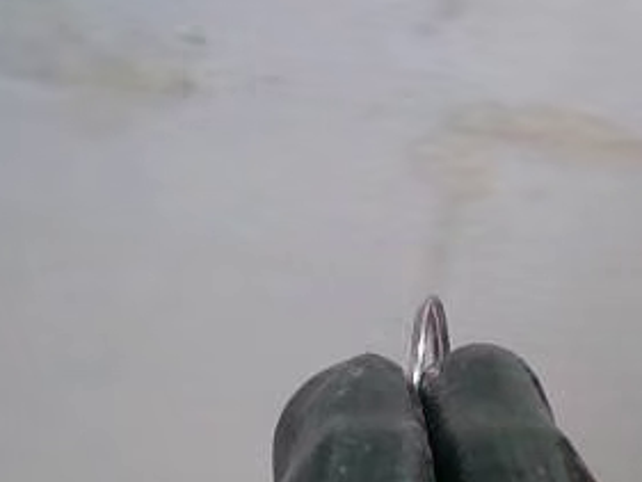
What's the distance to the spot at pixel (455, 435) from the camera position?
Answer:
Roughly 3.0 in from the viewpoint.
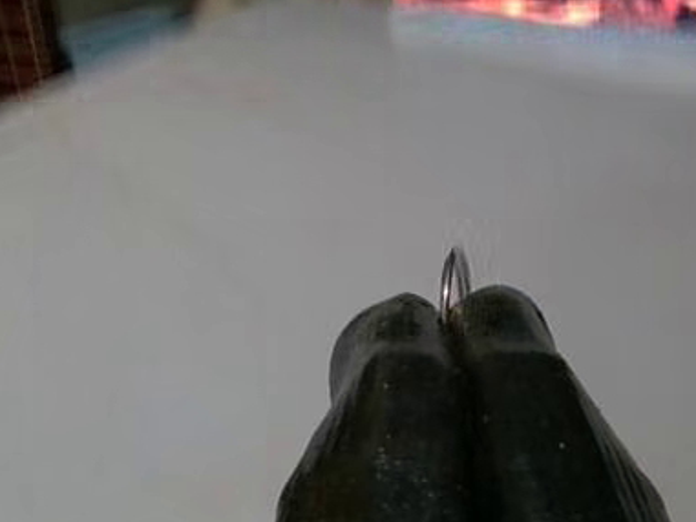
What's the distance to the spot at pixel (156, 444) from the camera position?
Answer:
Roughly 6.6 in from the viewpoint.
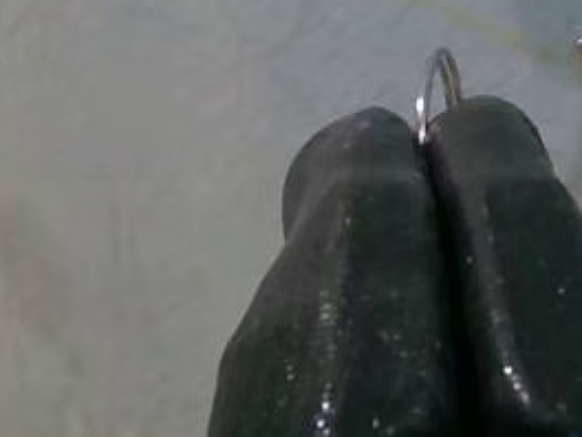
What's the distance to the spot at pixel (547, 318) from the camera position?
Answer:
Roughly 2.4 in from the viewpoint.
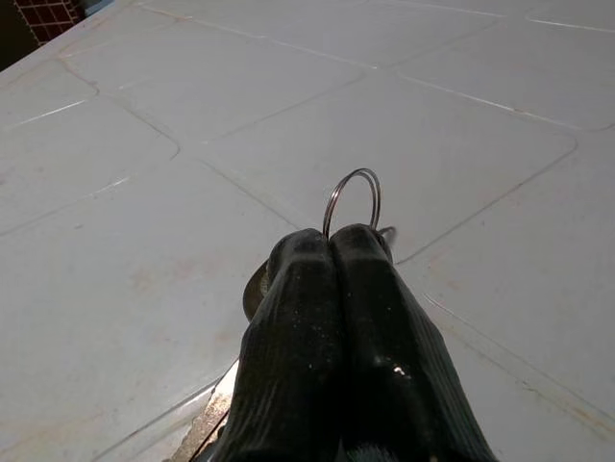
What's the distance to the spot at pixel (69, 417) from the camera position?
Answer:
Roughly 3.8 in from the viewpoint.
